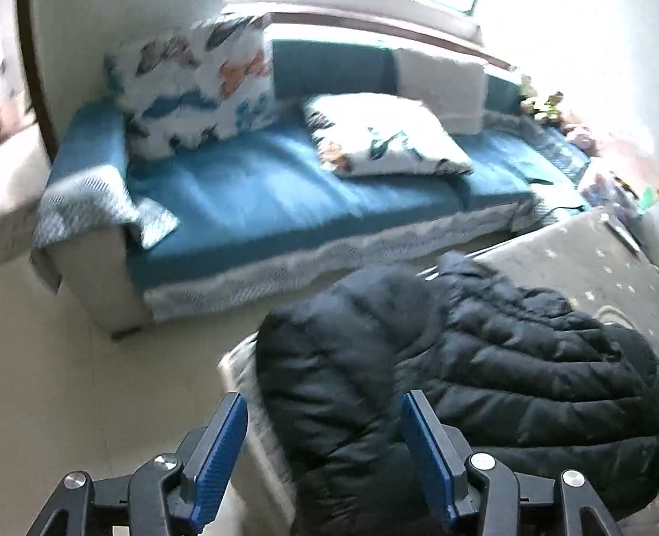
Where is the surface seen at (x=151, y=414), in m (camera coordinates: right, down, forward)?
(-0.620, 0.486, 0.941)

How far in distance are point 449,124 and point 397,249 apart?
994mm

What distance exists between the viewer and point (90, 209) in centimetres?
75.4

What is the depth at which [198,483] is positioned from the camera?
6.5cm

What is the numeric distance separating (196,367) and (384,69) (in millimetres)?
1691

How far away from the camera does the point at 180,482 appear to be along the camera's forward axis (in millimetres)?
66

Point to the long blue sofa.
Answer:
(270, 196)

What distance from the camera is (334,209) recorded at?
3.748 feet

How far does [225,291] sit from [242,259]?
15.0cm

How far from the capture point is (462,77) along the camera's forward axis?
165.2cm

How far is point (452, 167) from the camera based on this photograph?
4.375 feet

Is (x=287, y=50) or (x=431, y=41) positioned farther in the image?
(x=431, y=41)

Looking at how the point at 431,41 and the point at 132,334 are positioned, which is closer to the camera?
the point at 132,334

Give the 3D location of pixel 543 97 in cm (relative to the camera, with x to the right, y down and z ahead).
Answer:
(173.7, -147.0, 203.7)

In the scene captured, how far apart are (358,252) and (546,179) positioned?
4.690 feet

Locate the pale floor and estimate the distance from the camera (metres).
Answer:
[56, 367], 0.950 metres

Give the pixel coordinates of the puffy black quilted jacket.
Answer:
[457,367]

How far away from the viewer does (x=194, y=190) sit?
1.12 metres

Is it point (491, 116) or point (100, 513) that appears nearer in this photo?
point (100, 513)

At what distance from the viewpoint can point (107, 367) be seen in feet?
3.32
